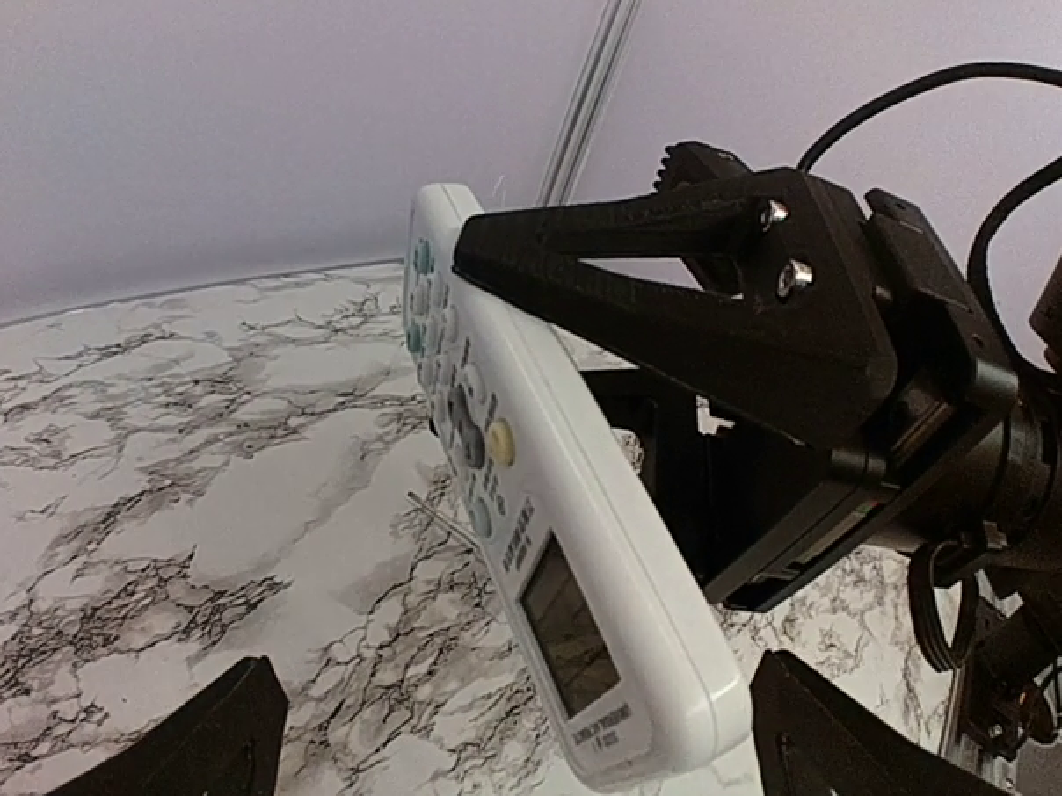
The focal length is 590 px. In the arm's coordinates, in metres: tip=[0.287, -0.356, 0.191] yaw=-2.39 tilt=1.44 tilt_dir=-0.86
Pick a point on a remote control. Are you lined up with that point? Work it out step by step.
Remote control: pixel (642, 684)
Spot straight below the gripper: (516, 696)
Error right in the image ≈ 0.009 m
Error up in the image ≈ -0.011 m, ignoring height (the point only appears above the landing spot because of the viewpoint)
Image right, in the arm's axes = (cos(yaw), sin(yaw)) = (cos(-2.39), sin(-2.39)) = (-0.731, -0.683)
Image up, in the arm's axes = (-sin(yaw), cos(yaw)) = (0.683, -0.731)
Move = error right · image right + error up · image up = 0.009 · (-0.731, -0.683) + (-0.011) · (0.683, -0.731) = (-0.014, 0.002) m
New position = tip + move = (0.287, -0.356) + (-0.014, 0.002) = (0.273, -0.354) m
Length of the move = √((-0.014)² + 0.002²) = 0.014 m
Lined up (within 0.02 m)? 0.014 < 0.02, so yes
